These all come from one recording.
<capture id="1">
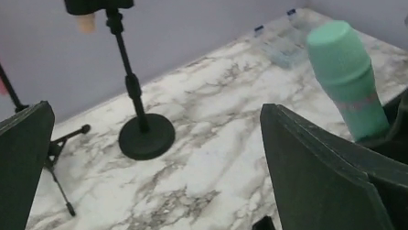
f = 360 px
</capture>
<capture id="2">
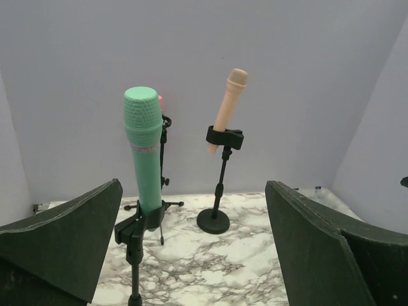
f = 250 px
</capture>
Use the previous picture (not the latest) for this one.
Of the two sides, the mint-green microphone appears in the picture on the right.
